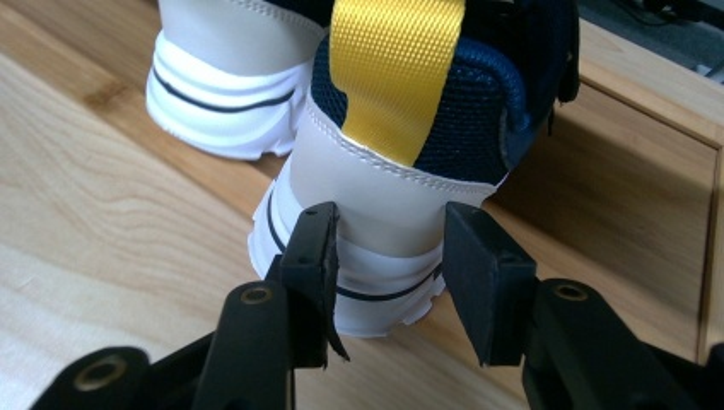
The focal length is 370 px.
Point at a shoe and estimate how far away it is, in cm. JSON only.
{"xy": [390, 183], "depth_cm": 11.4}
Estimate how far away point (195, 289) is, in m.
0.152
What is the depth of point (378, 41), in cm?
9.0
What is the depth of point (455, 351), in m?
0.151
